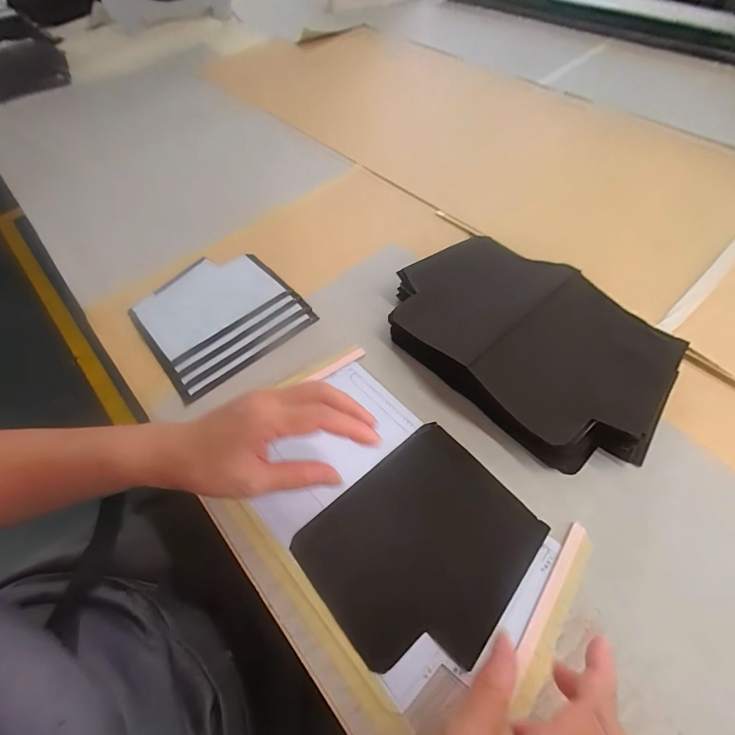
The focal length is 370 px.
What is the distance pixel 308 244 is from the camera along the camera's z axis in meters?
1.01

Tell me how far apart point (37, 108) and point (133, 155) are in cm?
19.1

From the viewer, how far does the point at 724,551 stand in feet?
0.97

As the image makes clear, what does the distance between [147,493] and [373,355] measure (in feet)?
0.92

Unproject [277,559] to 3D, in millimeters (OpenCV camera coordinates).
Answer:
(-75, 158, 302)

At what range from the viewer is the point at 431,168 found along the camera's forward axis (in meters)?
1.54

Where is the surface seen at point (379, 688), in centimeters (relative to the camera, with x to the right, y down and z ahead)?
(0.8, 22.4, 25.5)

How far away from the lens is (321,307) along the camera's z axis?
44.9 centimetres

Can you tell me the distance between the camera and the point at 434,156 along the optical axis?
4.847ft

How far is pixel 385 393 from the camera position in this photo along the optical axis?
37.9 cm

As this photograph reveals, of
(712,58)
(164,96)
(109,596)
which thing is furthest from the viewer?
(164,96)

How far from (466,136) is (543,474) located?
142.4cm

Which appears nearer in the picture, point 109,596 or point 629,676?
point 629,676

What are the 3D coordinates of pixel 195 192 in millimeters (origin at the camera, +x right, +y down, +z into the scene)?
(-446, -455, 949)

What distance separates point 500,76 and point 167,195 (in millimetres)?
1008

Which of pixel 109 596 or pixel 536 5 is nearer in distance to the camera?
pixel 109 596

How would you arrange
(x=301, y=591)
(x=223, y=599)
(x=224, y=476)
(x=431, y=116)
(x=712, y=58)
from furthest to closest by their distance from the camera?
(x=431, y=116) > (x=712, y=58) > (x=223, y=599) > (x=301, y=591) > (x=224, y=476)

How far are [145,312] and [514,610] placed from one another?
0.49 meters

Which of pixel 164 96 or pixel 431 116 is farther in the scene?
pixel 431 116

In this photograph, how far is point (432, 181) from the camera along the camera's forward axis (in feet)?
5.28

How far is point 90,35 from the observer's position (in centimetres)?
102.0

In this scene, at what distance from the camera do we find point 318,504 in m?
0.32

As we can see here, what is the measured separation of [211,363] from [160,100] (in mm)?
774
